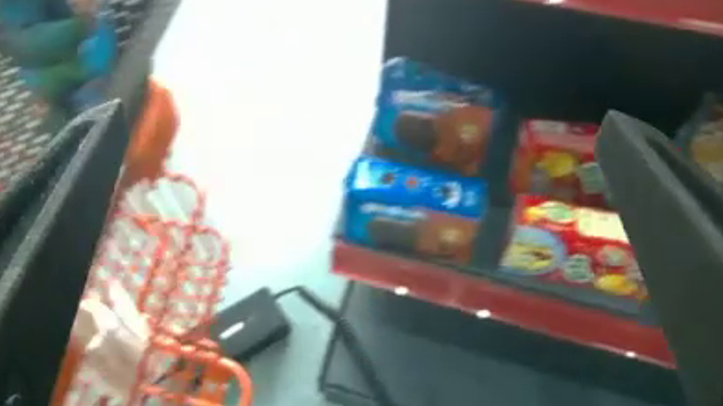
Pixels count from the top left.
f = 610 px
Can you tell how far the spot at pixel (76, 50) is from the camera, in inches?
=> Around 11.5 inches
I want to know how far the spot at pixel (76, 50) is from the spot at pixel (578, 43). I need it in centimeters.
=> Around 48.4 centimeters
